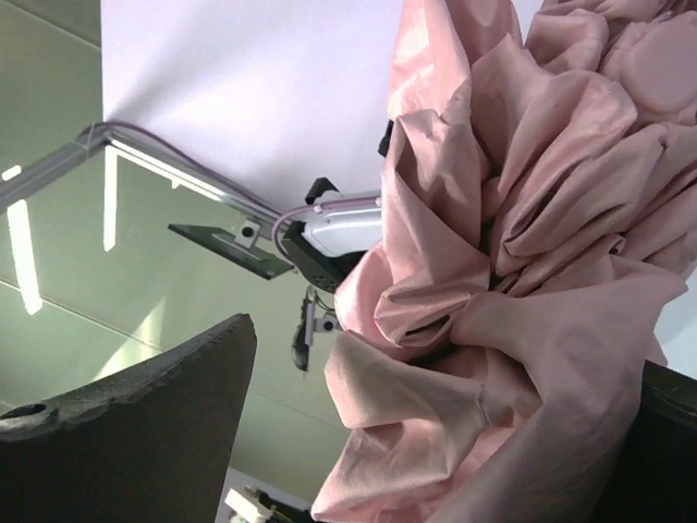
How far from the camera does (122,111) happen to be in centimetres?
94.3

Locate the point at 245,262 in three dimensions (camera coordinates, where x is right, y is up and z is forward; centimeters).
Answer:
(-20.7, -0.1, 98.1)

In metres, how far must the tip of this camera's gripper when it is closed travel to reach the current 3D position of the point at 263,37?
0.744

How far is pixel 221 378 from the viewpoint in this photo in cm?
12.2

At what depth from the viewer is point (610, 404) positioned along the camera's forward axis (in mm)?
77

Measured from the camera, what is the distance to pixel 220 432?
0.121m

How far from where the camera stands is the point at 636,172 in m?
0.083

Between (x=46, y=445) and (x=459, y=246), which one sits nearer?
(x=46, y=445)

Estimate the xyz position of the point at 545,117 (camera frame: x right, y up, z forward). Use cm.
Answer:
(4.0, 2.9, 9.2)

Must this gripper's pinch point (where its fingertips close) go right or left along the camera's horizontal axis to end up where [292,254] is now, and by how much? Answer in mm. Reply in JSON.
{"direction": "left", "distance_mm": 78}

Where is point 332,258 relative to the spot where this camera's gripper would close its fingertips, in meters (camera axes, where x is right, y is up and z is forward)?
(-0.031, 0.021, 0.413)

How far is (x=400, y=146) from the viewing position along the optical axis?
10.6 cm

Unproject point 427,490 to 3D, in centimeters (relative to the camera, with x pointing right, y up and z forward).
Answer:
(1.6, -4.8, 9.5)

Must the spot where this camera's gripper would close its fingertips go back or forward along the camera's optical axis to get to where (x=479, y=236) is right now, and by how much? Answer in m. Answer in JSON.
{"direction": "back", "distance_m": 0.043}

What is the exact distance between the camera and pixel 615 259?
9.1cm

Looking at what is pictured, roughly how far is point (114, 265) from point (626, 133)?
156.4 cm

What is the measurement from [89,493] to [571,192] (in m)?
0.095

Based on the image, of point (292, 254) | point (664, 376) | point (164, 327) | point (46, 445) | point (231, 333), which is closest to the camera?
point (46, 445)

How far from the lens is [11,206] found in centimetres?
80.6

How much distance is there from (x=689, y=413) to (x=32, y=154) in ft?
4.981

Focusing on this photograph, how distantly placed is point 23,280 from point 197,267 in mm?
715

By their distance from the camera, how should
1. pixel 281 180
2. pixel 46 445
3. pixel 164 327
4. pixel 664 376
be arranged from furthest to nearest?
pixel 164 327 → pixel 281 180 → pixel 664 376 → pixel 46 445

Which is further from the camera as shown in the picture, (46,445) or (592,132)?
(592,132)

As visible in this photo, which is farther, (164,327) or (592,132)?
(164,327)

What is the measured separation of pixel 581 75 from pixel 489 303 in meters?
0.049

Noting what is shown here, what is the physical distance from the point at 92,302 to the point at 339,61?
1.270 m

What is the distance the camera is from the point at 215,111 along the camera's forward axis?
2.894ft
